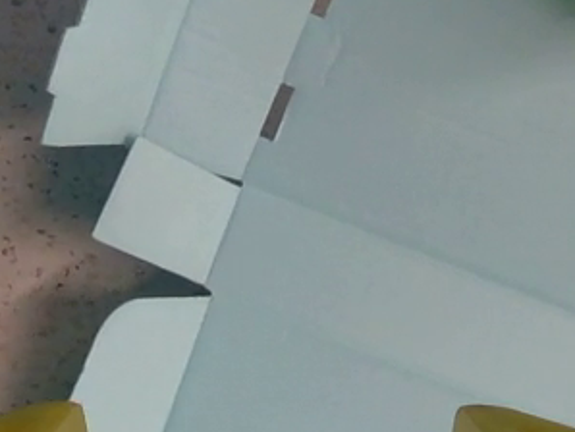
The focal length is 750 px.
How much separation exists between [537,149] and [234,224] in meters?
0.11

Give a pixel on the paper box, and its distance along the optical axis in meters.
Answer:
(471, 130), 0.254 meters

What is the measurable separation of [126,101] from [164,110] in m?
0.02

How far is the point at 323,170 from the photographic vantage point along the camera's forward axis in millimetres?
256

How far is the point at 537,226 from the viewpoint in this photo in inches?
10.30

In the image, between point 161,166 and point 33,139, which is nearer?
point 161,166

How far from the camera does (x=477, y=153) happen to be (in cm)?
25.5

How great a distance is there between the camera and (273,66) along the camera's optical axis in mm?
246

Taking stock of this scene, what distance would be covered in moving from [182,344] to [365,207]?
76 mm

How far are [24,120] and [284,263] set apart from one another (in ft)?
0.37

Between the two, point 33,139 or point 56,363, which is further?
point 33,139

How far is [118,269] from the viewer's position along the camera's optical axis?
0.27m

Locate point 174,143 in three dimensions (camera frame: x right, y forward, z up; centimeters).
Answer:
(-3.7, 24.5, 2.4)

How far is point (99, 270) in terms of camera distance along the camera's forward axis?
0.27 metres

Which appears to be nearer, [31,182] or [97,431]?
[97,431]

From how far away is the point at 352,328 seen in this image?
0.26m

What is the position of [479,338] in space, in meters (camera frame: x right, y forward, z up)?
(0.066, 0.267, -0.042)

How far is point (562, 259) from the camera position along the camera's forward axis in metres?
0.27
